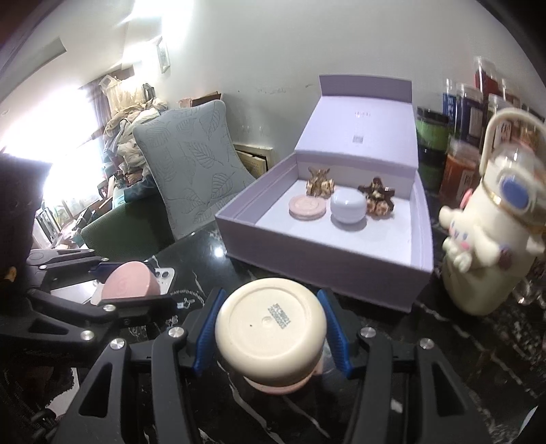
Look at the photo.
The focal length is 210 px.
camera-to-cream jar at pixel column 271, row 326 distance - 8.5 cm.
